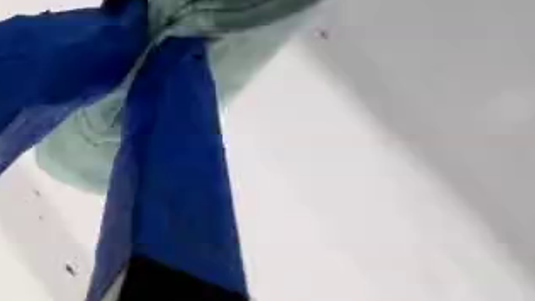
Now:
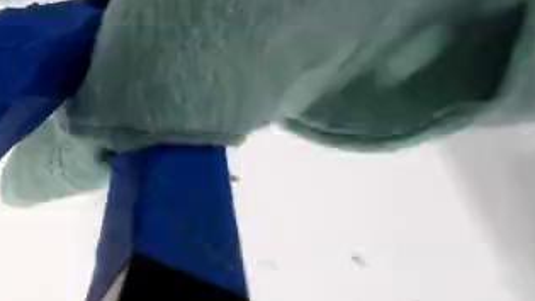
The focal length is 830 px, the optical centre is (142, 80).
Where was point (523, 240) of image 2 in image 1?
[358, 235]
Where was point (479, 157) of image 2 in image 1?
[284, 155]
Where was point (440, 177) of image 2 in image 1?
[266, 188]
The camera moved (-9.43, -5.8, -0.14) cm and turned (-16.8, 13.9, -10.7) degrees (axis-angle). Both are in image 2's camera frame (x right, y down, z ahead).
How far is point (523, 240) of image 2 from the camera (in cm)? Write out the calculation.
Same point in image 1: (358, 235)
Lens distortion: small
Corrected for the turn = (358, 235) rotated by (16.8, -13.9, 10.7) degrees = (142, 6)
Shift in x = 142 - 523 = -381 px
Pixels from centre = 142 - 142 = 0 px
Depth = (focal length * move right - pixels from centre * move ahead) / shift = (830 * (-9.43) - 0 * (-0.14)) / (-381) = (-7826.9 - 0) / (-381) = -7826.9 / (-381) = 20.5 cm
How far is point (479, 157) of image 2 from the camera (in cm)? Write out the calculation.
Same point in image 1: (284, 155)
Lens distortion: small
Corrected for the turn = (284, 155) rotated by (16.8, -13.9, 10.7) degrees = (88, -84)
Shift in x = 88 - 479 = -391 px
Pixels from centre = 88 - 142 = -54 px
Depth = (focal length * move right - pixels from centre * move ahead) / shift = (830 * (-9.43) - (-54) * (-0.14)) / (-391) = (-7826.9 - 7.56) / (-391) = -7834.46 / (-391) = 20.0 cm
